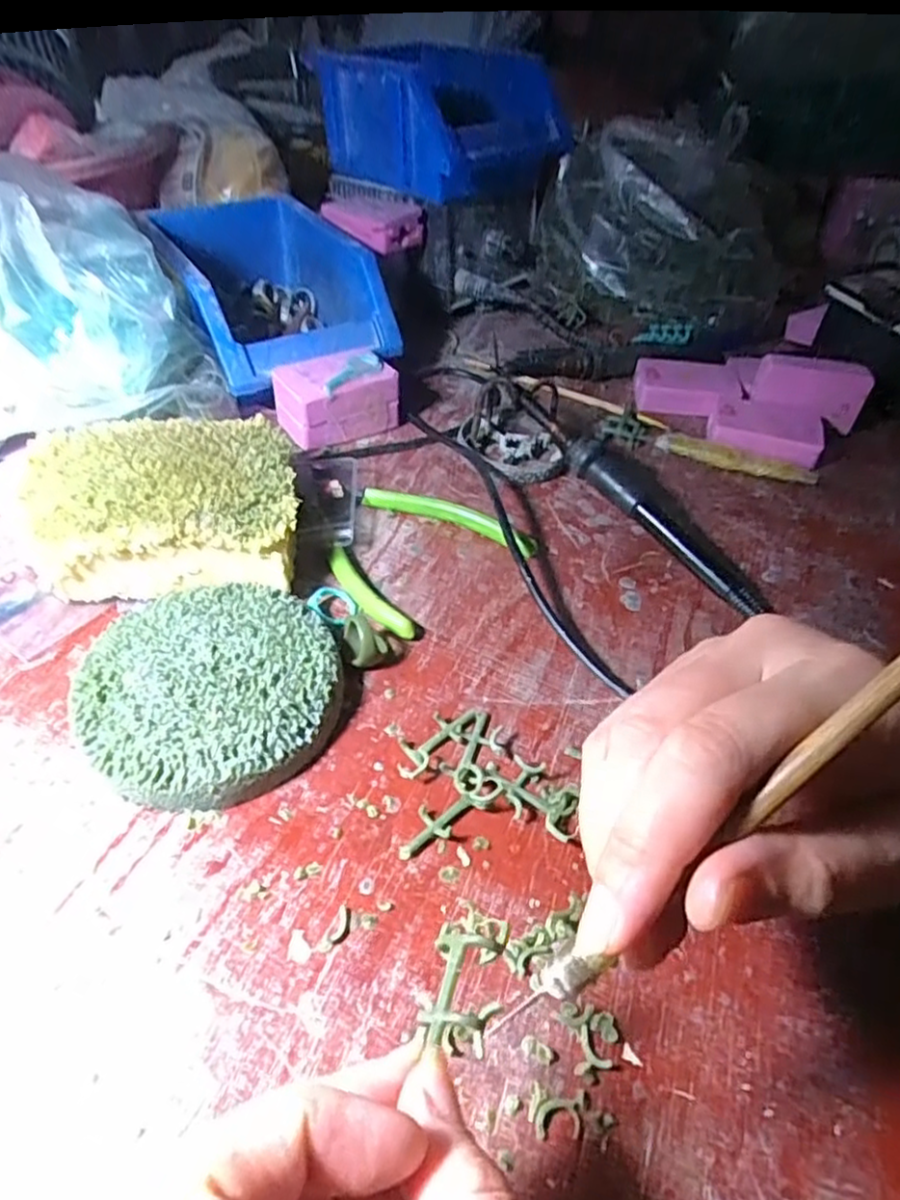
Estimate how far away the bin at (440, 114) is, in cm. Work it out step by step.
Edge pixels: (325, 135), (569, 122)
Physical size ~ 18.4 cm
Size in the image = sqrt((569 - 325)**2 + (135 - 122)**2) = 244 px
Focal length ~ 690 px
Depth = focal length * physical size / size in the image = 690 * 18.4 / 244 = 52.0 cm
